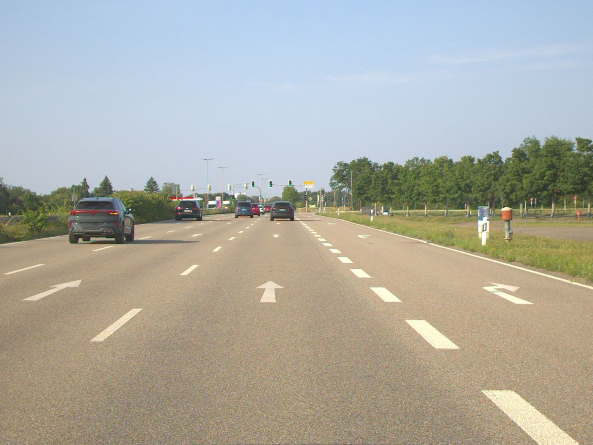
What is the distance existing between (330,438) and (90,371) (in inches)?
143

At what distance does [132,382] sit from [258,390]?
1.10 metres

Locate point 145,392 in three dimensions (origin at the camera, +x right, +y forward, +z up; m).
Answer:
(-1.19, 10.01, -1.33)

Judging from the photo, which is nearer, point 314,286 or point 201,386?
point 201,386

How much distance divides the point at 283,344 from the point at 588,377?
3.51 m

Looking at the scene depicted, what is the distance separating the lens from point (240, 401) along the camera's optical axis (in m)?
9.60

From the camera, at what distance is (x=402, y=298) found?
19.4 m

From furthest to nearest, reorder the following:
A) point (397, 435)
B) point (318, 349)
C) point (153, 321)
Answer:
point (153, 321) > point (318, 349) > point (397, 435)

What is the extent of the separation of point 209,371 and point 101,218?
31237mm

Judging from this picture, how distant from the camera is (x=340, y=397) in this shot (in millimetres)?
9723

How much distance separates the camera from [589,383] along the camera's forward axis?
417 inches

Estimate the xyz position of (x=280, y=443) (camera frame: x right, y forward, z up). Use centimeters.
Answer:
(-10, 793, -137)

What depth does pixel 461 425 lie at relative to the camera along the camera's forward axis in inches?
341

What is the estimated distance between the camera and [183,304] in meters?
18.1

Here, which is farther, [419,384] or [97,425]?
[419,384]

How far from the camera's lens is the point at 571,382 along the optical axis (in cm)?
1072

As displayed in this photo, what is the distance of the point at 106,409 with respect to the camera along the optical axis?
921 centimetres

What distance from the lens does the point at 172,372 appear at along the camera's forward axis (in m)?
11.2

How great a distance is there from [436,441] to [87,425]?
2.40 m

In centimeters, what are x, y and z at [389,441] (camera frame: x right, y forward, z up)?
(59, 810, -138)

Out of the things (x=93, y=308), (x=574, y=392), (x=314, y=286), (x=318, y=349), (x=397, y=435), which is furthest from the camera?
(x=314, y=286)

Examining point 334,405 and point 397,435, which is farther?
point 334,405

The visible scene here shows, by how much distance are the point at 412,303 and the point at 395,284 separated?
3656 mm
